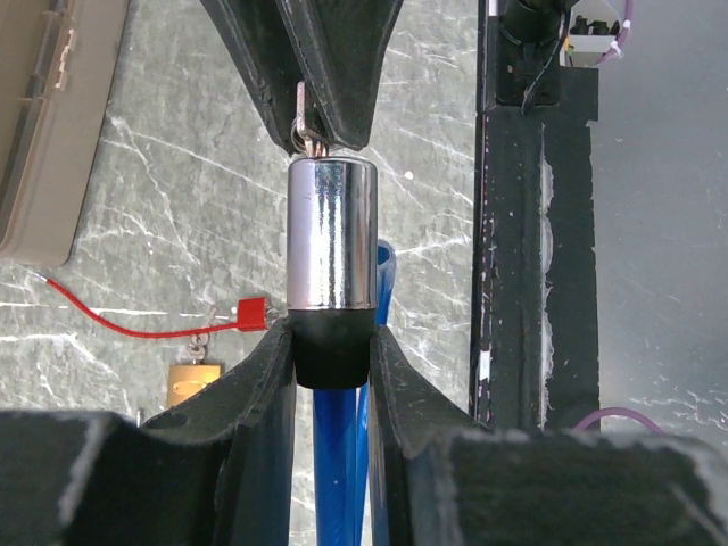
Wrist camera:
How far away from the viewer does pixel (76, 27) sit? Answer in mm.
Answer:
519 mm
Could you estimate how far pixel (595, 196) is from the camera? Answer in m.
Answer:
0.530 m
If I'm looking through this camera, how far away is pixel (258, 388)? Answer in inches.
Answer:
3.6 in
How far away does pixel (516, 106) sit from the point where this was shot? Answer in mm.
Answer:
560 mm
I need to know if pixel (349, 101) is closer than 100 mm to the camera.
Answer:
Nope
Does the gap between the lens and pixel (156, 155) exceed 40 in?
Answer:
Nope
